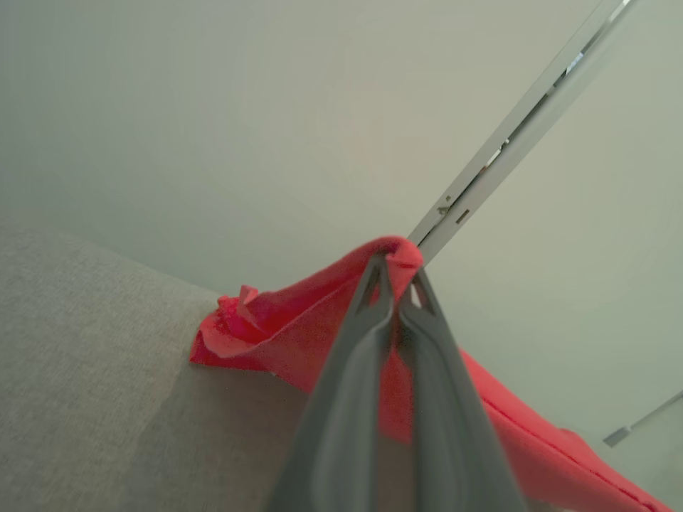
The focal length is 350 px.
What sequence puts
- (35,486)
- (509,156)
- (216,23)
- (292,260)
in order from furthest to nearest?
(292,260) > (509,156) > (216,23) > (35,486)

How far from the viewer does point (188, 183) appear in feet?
1.96

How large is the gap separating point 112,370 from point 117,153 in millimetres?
461

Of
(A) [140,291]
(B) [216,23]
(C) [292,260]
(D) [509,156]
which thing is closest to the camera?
(A) [140,291]

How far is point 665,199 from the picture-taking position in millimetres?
594

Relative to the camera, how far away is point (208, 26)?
47.8cm

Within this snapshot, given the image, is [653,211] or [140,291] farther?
[653,211]

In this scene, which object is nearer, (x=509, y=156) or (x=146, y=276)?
(x=146, y=276)

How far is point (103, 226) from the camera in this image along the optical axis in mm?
629

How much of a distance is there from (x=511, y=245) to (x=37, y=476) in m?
0.71

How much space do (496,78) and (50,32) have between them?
637 millimetres

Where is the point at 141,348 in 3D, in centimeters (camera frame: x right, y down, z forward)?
(-13.5, 6.3, 25.2)

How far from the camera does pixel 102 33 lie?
1.586 ft

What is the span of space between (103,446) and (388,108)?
514 millimetres

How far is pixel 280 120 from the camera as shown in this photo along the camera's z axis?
543mm

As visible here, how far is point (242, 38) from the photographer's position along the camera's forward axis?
484 mm

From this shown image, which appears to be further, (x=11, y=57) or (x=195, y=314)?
(x=11, y=57)

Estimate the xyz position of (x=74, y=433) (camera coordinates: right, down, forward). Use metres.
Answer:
(-0.139, 0.093, 0.193)

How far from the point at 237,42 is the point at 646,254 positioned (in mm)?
886

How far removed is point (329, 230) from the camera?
64.5cm

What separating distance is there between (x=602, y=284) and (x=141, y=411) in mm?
868

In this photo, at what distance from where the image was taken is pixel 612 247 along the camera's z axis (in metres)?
0.67

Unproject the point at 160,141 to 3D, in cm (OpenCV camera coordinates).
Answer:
(-27.9, -17.8, 56.1)
